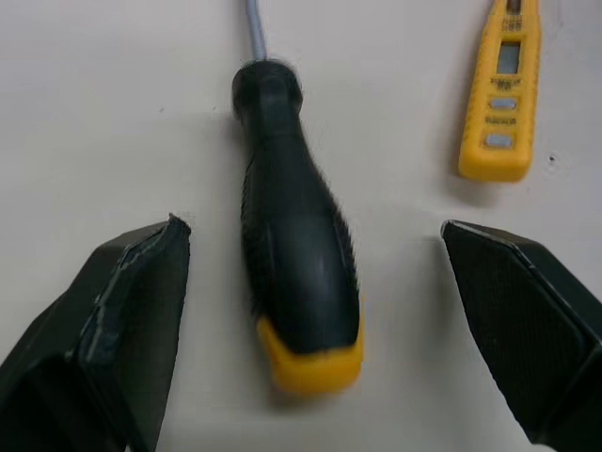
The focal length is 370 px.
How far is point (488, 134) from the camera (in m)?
0.106
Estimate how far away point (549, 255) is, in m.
0.069
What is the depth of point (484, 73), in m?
0.119
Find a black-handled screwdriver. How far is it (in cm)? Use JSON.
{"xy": [296, 274], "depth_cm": 7.5}
